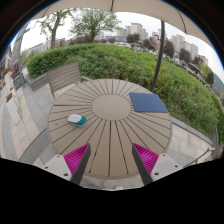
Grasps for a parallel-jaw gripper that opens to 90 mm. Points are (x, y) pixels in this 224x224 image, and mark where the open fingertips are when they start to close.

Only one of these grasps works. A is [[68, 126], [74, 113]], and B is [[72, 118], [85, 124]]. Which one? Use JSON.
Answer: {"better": "A", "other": "finger_hits_object"}

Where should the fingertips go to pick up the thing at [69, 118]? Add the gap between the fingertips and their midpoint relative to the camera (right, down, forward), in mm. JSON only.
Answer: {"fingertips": [[79, 128], [87, 117]], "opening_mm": 78, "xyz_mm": [-136, 52, 398]}

